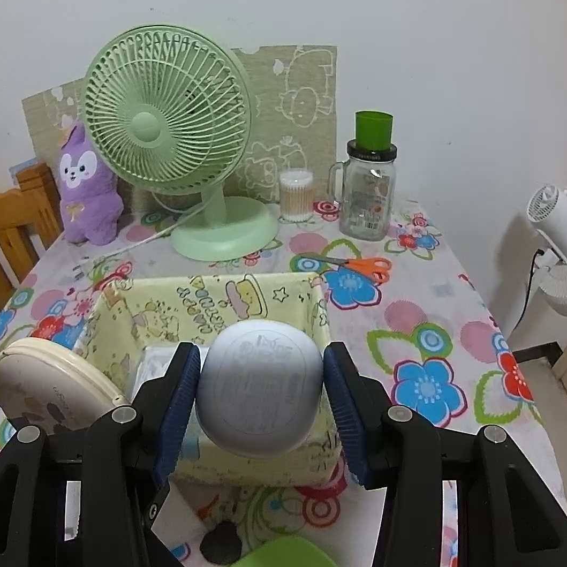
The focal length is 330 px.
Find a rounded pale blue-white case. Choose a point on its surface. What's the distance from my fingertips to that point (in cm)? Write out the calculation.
Where the fingertips would meet: at (264, 358), depth ≈ 12.9 cm
Rounded pale blue-white case: at (261, 391), depth ≈ 10.6 cm
Forward = object depth − fingertip depth = 10.6 − 12.9 = -2.3 cm
Right of the fingertips ≈ -0.1 cm
Down from the fingertips ≈ 0.5 cm
Distance = √(forward² + right² + down²) = √((-2.3)² + (-0.1)² + 0.5²) = 2.4 cm
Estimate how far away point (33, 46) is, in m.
0.399
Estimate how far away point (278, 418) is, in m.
0.102
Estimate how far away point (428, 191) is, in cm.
58.7
